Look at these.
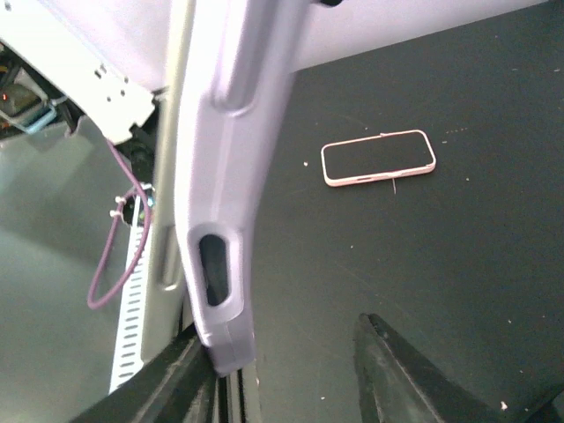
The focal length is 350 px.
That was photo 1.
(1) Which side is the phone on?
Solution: Right
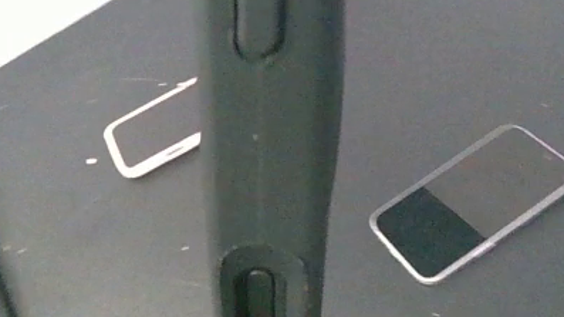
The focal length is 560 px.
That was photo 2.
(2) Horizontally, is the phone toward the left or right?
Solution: Right
